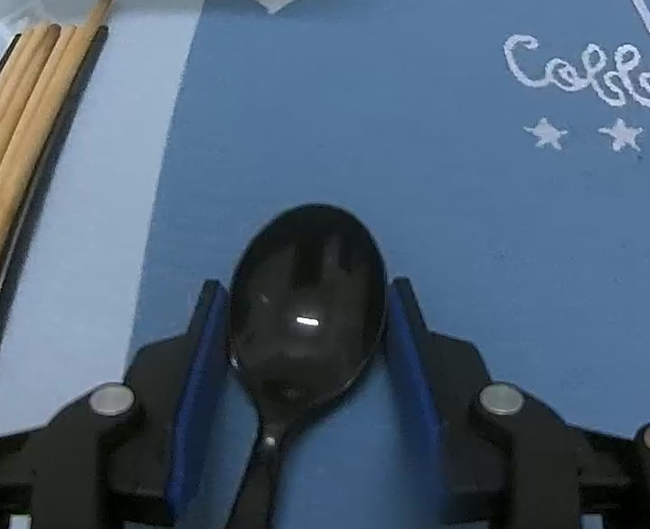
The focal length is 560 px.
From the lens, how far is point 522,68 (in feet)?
0.539

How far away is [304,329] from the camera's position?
0.110m

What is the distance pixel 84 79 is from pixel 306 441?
0.444ft

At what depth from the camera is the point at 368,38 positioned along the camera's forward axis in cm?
17.1

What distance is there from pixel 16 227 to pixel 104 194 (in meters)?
0.028

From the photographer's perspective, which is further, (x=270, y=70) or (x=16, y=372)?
(x=270, y=70)

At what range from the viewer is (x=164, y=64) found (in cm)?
16.8

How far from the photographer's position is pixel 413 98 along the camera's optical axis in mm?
159

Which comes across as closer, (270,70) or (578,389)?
(578,389)

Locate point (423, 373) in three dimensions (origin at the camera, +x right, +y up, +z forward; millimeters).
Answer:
(16, -18, 91)

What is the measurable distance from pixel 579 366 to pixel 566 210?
4.4 centimetres

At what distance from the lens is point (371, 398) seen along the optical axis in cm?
12.2

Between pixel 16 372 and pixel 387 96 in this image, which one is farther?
pixel 387 96

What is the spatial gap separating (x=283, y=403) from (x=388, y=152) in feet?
0.250

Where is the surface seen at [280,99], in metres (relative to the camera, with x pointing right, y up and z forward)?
(-0.013, 0.049, 0.160)

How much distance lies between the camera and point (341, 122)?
0.156 metres

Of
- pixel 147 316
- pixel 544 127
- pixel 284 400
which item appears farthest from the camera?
pixel 544 127

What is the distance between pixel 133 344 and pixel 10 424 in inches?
1.55

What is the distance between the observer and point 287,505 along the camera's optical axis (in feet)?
0.369

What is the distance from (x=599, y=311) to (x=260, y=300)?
84mm

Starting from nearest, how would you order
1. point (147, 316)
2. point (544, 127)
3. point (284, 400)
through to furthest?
point (284, 400), point (147, 316), point (544, 127)

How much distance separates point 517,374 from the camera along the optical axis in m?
0.123

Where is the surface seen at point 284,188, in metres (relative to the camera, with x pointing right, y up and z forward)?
(-0.011, 0.020, 0.147)
